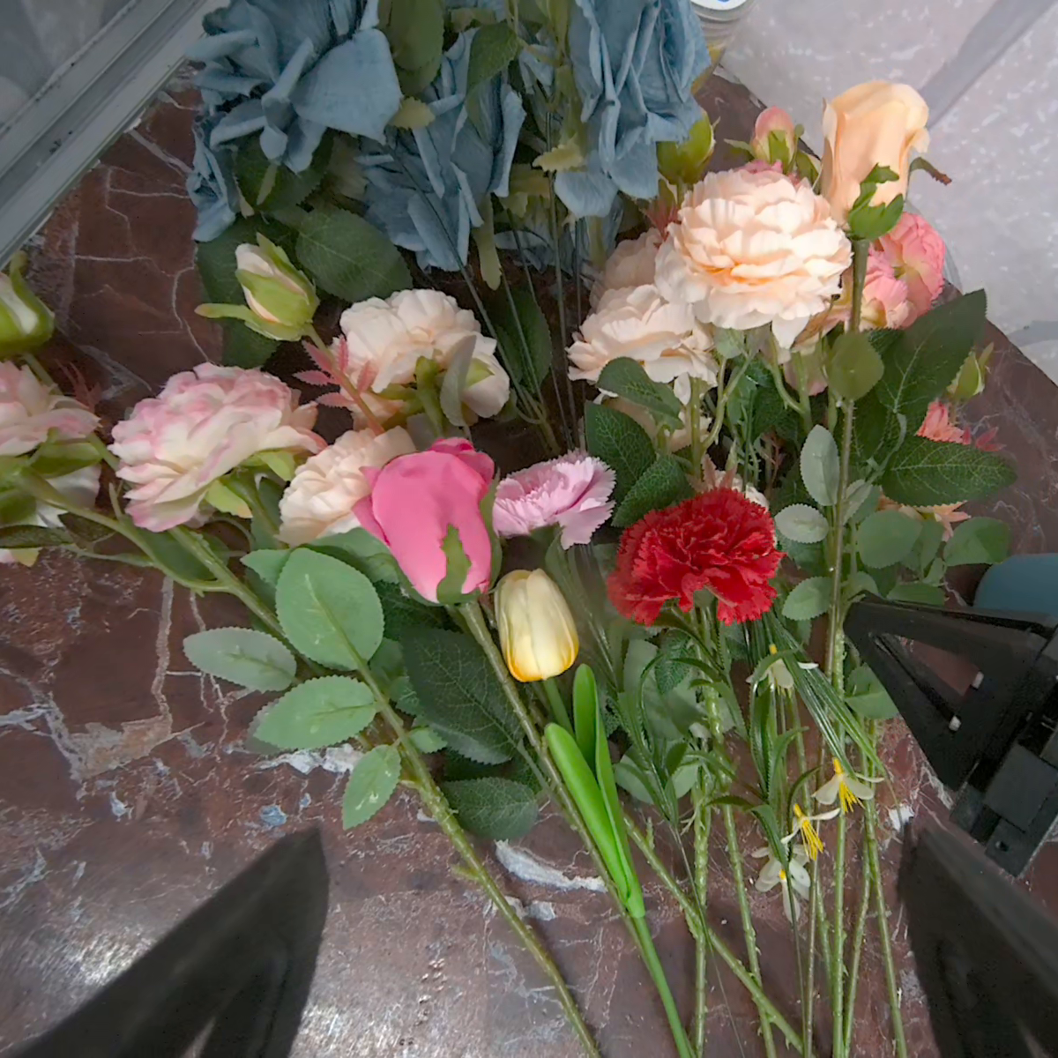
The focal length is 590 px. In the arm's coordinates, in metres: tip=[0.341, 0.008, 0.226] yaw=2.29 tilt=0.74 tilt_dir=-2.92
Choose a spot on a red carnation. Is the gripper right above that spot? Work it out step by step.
Red carnation: pixel (697, 560)
Going straight down, the gripper lands at: (453, 723)
Gap right in the picture ≈ 0.082 m
Gap up in the picture ≈ 0.060 m
Picture right, in the arm's axes = (cos(yaw), sin(yaw)) = (cos(2.29), sin(2.29)) = (-0.659, 0.752)
Picture up, in the arm's axes = (-sin(yaw), cos(yaw)) = (-0.752, -0.659)
Move = gap right · picture right + gap up · picture up = 0.082 · (-0.659, 0.752) + 0.060 · (-0.752, -0.659) = (-0.099, 0.022) m
Target = tip + move = (0.341, 0.008) + (-0.099, 0.022) = (0.242, 0.030) m
Distance to move = √((-0.099)² + 0.022²) = 0.101 m
Lined up (within 0.02 m)? 0.101 ≥ 0.02, so no
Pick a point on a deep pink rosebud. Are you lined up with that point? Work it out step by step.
Deep pink rosebud: pixel (428, 522)
Going straight down, the gripper lands at: (453, 723)
Gap right in the picture ≈ -0.016 m
Gap up in the picture ≈ 0.073 m
Picture right, in the arm's axes = (cos(yaw), sin(yaw)) = (cos(2.29), sin(2.29)) = (-0.659, 0.752)
Picture up, in the arm's axes = (-sin(yaw), cos(yaw)) = (-0.752, -0.659)
Move = gap right · picture right + gap up · picture up = -0.016 · (-0.659, 0.752) + 0.073 · (-0.752, -0.659) = (-0.044, -0.060) m
Target = tip + move = (0.341, 0.008) + (-0.044, -0.060) = (0.297, -0.052) m
Distance to move = √((-0.044)² + (-0.060)²) = 0.074 m
Lined up (within 0.02 m)? 0.074 ≥ 0.02, so no
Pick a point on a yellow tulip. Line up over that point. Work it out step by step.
Yellow tulip: pixel (536, 622)
Going straight down, the gripper lands at: (453, 723)
Gap right in the picture ≈ 0.027 m
Gap up in the picture ≈ 0.039 m
Picture right, in the arm's axes = (cos(yaw), sin(yaw)) = (cos(2.29), sin(2.29)) = (-0.659, 0.752)
Picture up, in the arm's axes = (-sin(yaw), cos(yaw)) = (-0.752, -0.659)
Move = gap right · picture right + gap up · picture up = 0.027 · (-0.659, 0.752) + 0.039 · (-0.752, -0.659) = (-0.047, -0.005) m
Target = tip + move = (0.341, 0.008) + (-0.047, -0.005) = (0.294, 0.003) m
Distance to move = √((-0.047)² + (-0.005)²) = 0.047 m
Lined up to begin with (within 0.02 m)? 0.047 ≥ 0.02, so no
